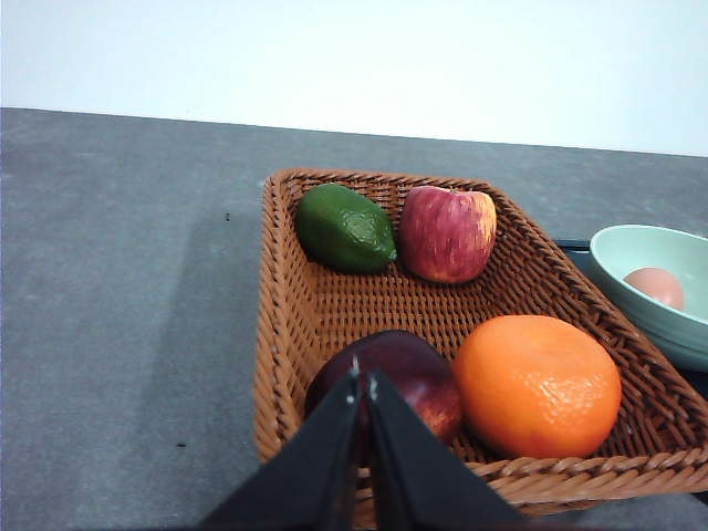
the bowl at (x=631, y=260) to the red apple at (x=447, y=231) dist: 16cm
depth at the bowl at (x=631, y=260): 40cm
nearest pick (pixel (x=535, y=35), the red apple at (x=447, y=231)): the red apple at (x=447, y=231)
